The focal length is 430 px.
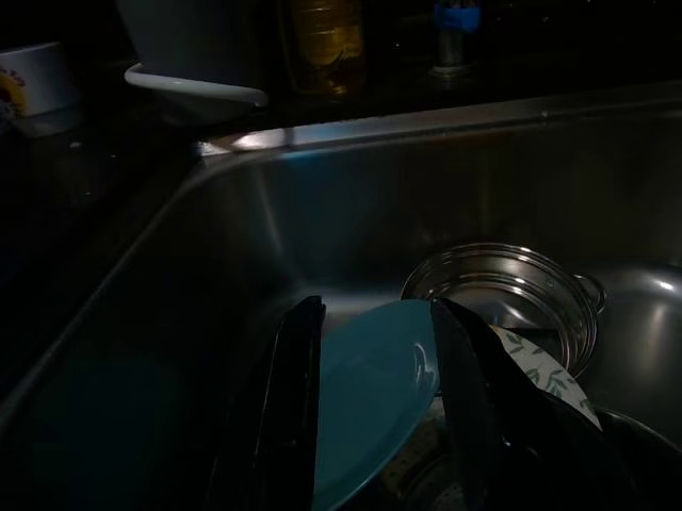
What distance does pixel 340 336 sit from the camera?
15.94 inches

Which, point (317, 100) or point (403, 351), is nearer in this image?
point (403, 351)

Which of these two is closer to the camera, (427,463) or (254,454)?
(254,454)

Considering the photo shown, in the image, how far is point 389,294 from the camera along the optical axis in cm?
48.3

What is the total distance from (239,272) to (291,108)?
0.170 meters

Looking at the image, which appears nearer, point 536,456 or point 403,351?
point 536,456

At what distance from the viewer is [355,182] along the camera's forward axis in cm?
42.4

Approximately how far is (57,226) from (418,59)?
38.5 centimetres

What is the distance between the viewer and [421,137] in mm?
404

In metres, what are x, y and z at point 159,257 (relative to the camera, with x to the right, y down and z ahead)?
(-0.133, 0.007, 0.322)

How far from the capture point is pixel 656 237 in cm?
41.9

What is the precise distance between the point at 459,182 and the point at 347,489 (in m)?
0.293

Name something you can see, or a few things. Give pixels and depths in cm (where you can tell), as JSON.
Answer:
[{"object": "teal plate", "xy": [373, 395]}, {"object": "leaf-patterned dish", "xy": [533, 363], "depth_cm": 33.8}]

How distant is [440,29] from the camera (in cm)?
40.1

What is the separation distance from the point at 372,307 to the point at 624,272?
0.266 m

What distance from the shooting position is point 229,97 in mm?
371

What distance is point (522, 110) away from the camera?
1.306ft

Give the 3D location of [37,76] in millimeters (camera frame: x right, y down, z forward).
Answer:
(-300, -172, 433)
